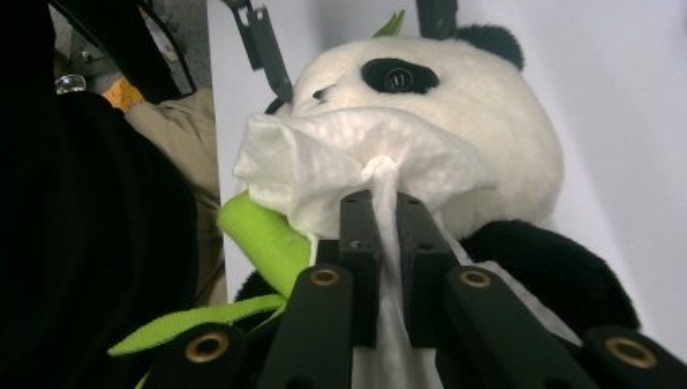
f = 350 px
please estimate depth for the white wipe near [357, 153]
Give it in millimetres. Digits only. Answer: 111
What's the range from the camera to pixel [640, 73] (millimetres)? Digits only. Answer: 218
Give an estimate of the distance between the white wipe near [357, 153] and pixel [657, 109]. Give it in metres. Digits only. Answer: 0.212
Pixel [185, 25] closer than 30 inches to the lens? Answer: No
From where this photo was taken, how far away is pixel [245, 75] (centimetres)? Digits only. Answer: 26.1
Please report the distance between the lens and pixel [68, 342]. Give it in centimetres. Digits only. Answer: 25.6
